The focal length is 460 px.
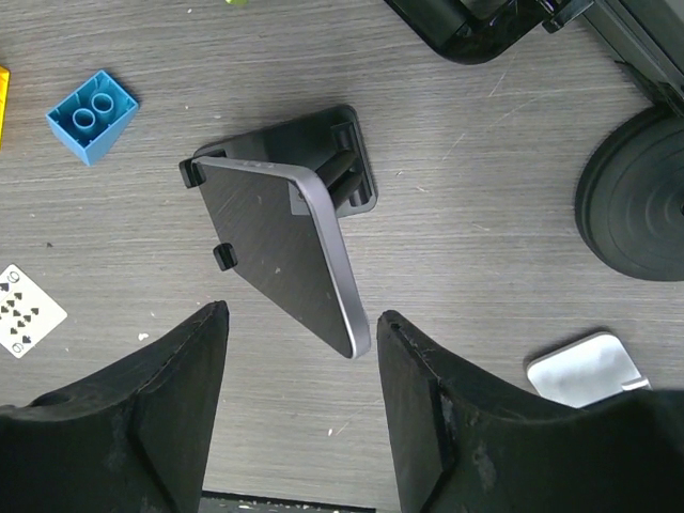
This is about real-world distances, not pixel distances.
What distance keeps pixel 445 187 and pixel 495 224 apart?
0.04 metres

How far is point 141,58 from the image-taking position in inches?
11.41

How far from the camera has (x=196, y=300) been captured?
36.7 cm

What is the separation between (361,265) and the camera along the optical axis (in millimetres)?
337

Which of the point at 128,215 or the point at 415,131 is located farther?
the point at 128,215

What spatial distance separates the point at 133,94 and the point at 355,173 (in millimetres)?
160

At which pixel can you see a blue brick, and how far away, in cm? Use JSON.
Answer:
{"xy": [93, 115], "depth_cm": 28.6}

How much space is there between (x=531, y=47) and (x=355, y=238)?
15.7 centimetres

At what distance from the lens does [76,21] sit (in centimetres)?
28.3

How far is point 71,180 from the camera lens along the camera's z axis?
332 mm

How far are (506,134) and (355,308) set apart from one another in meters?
0.19

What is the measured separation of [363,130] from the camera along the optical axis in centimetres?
29.6

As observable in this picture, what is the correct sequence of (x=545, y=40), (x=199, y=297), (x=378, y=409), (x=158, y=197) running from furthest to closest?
(x=378, y=409) → (x=199, y=297) → (x=158, y=197) → (x=545, y=40)

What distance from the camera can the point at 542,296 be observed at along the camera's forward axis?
334 millimetres

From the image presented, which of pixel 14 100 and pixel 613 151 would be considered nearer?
pixel 613 151

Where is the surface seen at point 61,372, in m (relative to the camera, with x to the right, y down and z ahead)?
(-0.267, 0.110, 0.419)

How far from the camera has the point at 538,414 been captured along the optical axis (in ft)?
0.20

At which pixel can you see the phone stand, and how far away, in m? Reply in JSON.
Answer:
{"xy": [325, 135], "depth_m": 0.292}

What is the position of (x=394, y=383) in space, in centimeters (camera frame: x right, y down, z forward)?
(1.2, 3.0, 10.9)
